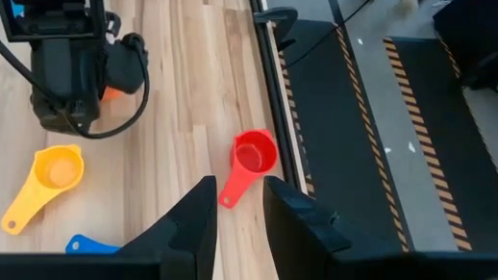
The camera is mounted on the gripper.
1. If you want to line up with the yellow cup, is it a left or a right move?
Left, that's it.
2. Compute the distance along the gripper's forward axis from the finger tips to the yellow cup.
It's 0.314 m.
